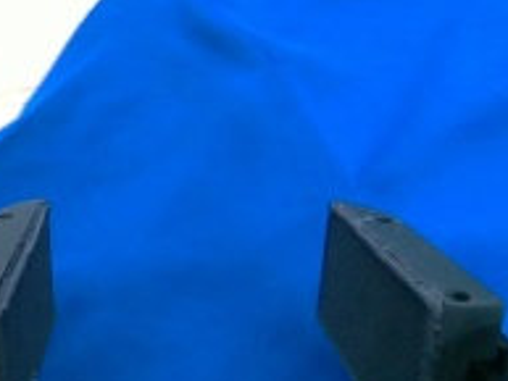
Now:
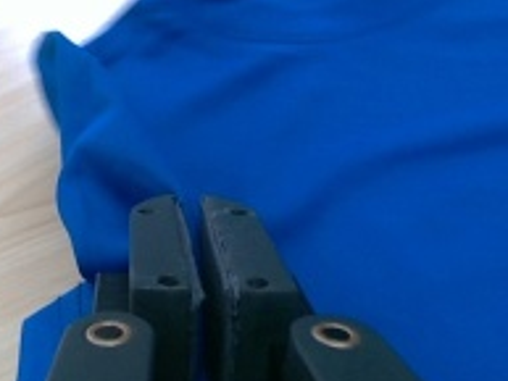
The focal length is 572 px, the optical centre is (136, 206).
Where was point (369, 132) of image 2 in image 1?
out of view
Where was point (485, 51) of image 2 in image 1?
out of view
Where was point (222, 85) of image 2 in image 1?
out of view
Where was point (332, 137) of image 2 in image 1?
out of view
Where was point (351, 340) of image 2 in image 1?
on the gripper
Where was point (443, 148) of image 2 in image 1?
out of view
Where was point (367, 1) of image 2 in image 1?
out of view
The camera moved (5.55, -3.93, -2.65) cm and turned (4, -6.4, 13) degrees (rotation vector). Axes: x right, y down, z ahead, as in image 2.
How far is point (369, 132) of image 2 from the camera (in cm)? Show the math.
Match in image 1: out of view, so can't triangulate
Estimated depth ≈ 17.0 cm
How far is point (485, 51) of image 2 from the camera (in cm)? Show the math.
Match in image 1: out of view, so can't triangulate
Estimated depth ≈ 17.8 cm
